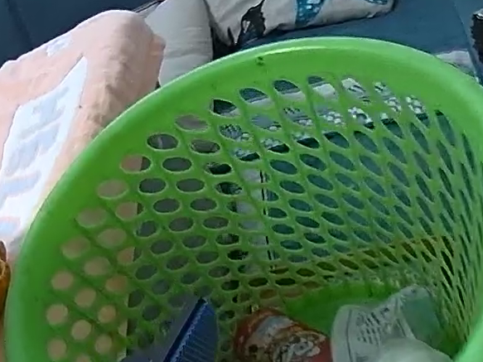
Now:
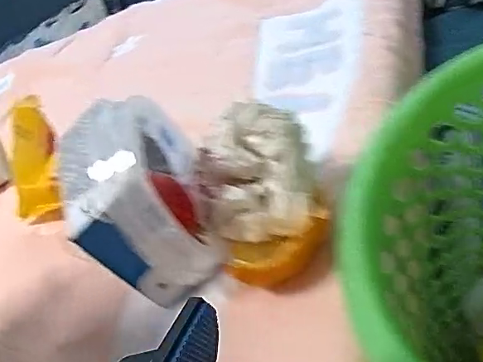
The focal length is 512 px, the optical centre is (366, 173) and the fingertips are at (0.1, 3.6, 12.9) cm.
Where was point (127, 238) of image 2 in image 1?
out of view
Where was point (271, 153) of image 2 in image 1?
out of view
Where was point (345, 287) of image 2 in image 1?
[6, 340]
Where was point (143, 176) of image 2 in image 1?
out of view
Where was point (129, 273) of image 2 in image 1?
out of view
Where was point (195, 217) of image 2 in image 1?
out of view
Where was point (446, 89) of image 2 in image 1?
[107, 147]
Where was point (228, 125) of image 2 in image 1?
out of view
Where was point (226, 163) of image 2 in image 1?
out of view
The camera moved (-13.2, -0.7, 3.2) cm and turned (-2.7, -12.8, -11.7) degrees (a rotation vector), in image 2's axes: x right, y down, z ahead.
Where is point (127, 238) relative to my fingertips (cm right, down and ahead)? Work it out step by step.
In image 1: out of view, so can't triangulate
Depth by eye ≈ 20.0 cm
Right of the camera ≈ -10.2 cm
Down from the camera ≈ 2.8 cm
Offset = (right, down, depth) - fingertips = (-10.2, 2.8, 20.0) - (0.1, 3.6, 12.9) = (-10.3, -0.8, 7.1) cm
Between the fingers? no
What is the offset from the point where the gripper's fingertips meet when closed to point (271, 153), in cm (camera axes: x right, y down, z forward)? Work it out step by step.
In image 1: out of view, so can't triangulate
Depth by eye ≈ 21.7 cm
Right of the camera = (x - centre x) · depth / focal length = (271 - 366) · 21.7 / 512 = -4.0 cm
Down from the camera = (y - centre y) · depth / focal length = (153 - 173) · 21.7 / 512 = -0.8 cm
Offset = (right, down, depth) - fingertips = (-4.0, -0.8, 21.7) - (0.1, 3.6, 12.9) = (-4.1, -4.4, 8.8) cm
Between the fingers? no
